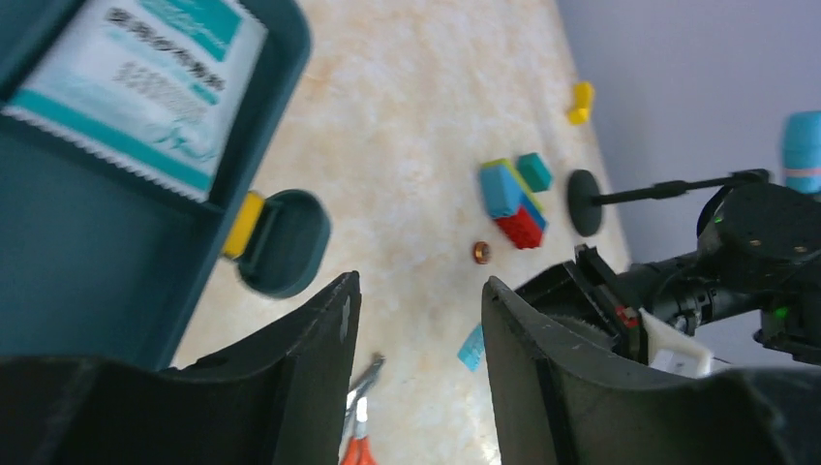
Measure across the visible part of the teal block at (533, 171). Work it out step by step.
Actual size ≈ 5.6 cm
Opposite edges: (523, 155), (546, 190)
Apparent size = √((546 - 523)² + (190 - 155)²) = 42 px
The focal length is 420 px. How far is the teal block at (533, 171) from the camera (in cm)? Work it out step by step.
Depth = focal length × actual size / apparent size = 420 × 5.6 / 42 = 56.0 cm
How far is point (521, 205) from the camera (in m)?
0.496
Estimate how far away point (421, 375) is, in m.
0.398
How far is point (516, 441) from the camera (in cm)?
9.4
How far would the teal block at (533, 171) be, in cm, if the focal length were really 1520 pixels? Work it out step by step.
Depth = focal length × actual size / apparent size = 1520 × 5.6 / 42 = 202.7 cm
